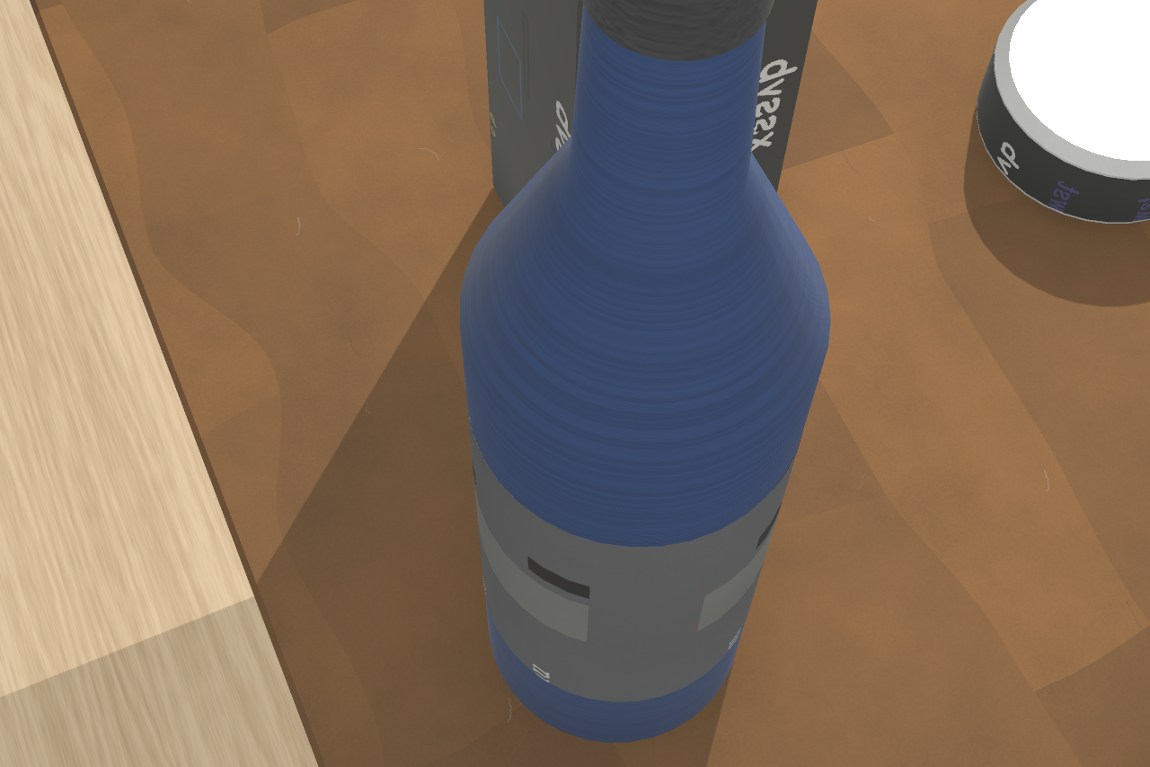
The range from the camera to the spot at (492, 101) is 533 mm.
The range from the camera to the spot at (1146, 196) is 559 mm.
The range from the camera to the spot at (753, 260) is 304 mm.
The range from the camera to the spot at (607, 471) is 326 mm.
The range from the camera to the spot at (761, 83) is 468 mm.
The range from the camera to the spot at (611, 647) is 416 mm.
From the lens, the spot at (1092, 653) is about 505 mm away.
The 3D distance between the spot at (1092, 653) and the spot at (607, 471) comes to 242 mm.
